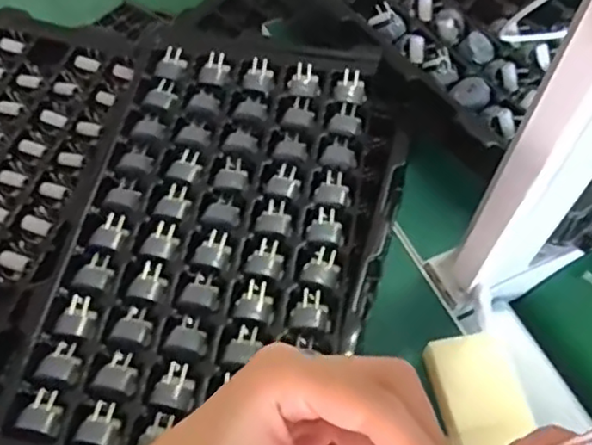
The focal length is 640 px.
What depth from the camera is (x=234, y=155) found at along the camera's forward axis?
0.478 m

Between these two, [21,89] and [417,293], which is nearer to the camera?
[417,293]

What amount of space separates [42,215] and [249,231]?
0.165 metres

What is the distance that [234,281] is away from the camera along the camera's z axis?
421mm

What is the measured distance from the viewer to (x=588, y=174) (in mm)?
376

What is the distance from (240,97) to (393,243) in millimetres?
166

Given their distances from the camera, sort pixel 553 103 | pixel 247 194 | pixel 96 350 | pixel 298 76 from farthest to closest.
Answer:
pixel 298 76, pixel 247 194, pixel 96 350, pixel 553 103

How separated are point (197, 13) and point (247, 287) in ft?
1.544

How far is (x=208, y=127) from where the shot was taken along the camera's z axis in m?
0.493

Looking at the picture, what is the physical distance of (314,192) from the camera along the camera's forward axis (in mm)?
460

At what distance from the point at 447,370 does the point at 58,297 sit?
0.846 ft

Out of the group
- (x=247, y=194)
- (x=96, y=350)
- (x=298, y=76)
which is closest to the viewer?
(x=96, y=350)

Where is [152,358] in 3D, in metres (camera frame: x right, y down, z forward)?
(-0.090, 0.085, 0.393)

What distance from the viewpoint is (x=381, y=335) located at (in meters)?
0.454

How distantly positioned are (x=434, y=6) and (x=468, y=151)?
14.3cm

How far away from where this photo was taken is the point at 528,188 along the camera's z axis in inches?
13.97

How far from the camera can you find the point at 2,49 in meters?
0.567

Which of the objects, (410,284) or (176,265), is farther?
(410,284)

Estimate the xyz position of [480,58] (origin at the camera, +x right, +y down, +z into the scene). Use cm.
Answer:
(14.7, -13.1, 51.6)

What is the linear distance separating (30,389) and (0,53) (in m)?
0.334

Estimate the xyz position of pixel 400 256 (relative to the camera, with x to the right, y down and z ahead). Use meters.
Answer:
(0.079, 0.026, 0.487)

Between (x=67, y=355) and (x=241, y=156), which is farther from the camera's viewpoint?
(x=241, y=156)

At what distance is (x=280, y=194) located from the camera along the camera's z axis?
463 millimetres
